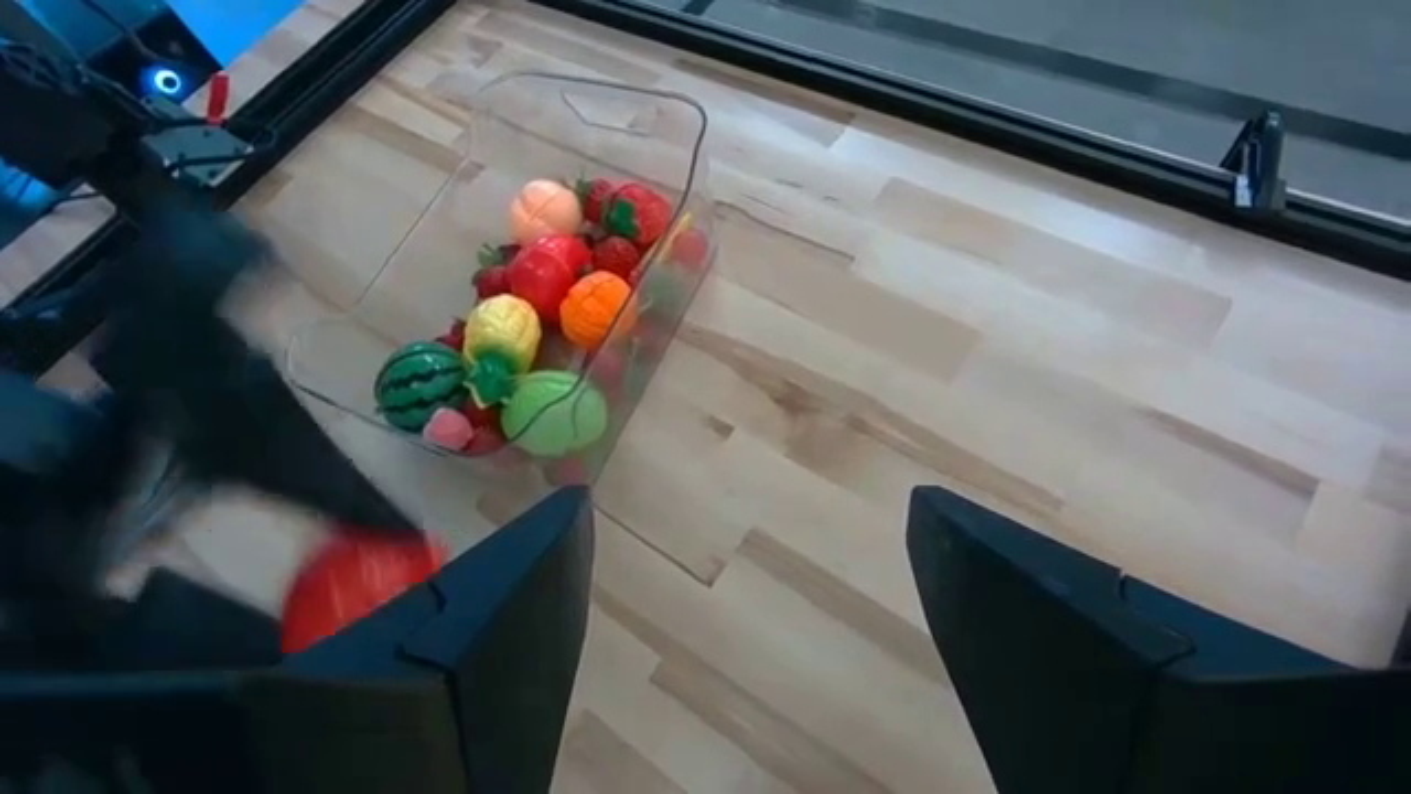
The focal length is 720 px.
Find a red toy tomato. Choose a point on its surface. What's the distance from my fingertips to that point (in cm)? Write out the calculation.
Where the fingertips would meet: at (772, 517), depth ≈ 10.9 cm
Red toy tomato: at (364, 570), depth ≈ 22.8 cm
Ahead = object depth - fingertip depth = 22.8 - 10.9 = 11.9 cm
Right of the fingertips ≈ -11.8 cm
Down from the fingertips ≈ 3.7 cm
Straight-line distance = √(ahead² + right² + down²) = √(11.9² + (-11.8)² + 3.7²) = 17.2 cm
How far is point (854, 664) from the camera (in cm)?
36.4
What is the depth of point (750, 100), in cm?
57.5
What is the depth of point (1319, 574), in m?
0.343
